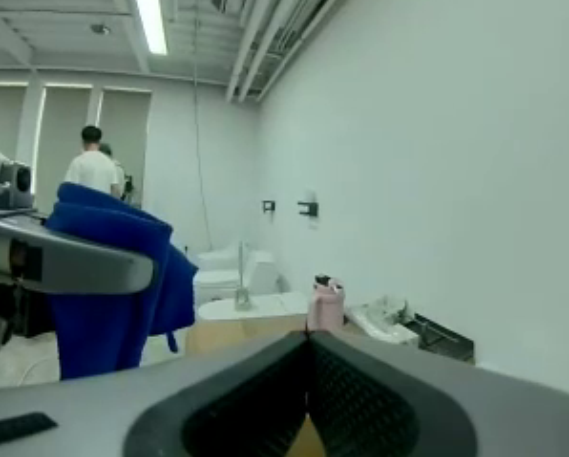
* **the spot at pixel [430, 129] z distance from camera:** 97 cm.
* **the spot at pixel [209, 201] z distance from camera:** 411 cm.
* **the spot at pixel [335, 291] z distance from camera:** 80 cm.
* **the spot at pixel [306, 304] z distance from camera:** 180 cm.
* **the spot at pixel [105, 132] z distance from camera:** 370 cm.
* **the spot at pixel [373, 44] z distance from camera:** 129 cm.
